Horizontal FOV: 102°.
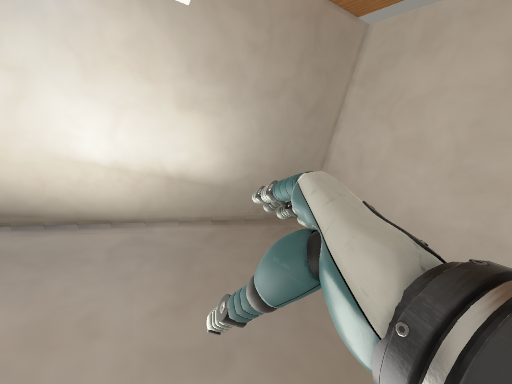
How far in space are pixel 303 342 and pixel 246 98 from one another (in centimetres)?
231.0

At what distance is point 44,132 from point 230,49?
181.6 centimetres

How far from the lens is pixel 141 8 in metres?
1.703

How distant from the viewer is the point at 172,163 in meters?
2.280

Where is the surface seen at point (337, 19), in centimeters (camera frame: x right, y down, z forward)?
(92.8, -196.4, 237.1)

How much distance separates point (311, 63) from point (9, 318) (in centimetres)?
333.5

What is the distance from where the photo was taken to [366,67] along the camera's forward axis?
100.83 inches

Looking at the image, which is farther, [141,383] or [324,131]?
[324,131]

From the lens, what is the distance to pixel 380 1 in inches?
82.25

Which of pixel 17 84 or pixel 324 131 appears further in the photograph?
pixel 324 131

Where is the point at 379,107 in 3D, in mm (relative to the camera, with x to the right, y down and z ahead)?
(1421, -972, 2396)

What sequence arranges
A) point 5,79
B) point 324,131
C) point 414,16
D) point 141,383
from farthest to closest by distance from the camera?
point 324,131, point 414,16, point 5,79, point 141,383

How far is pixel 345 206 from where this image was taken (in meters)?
0.097

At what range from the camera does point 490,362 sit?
4.0cm

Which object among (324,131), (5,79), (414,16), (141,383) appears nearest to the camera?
(141,383)

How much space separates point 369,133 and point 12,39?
329.8cm

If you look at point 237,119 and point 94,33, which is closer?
point 94,33

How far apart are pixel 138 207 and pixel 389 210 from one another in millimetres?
2759

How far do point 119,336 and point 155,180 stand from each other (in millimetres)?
1451

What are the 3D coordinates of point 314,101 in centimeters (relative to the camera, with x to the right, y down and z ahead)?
(75.0, -116.0, 266.9)

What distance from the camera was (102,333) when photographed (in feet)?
4.154

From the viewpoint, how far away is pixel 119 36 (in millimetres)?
1717

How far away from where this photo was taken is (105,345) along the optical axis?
1.212m
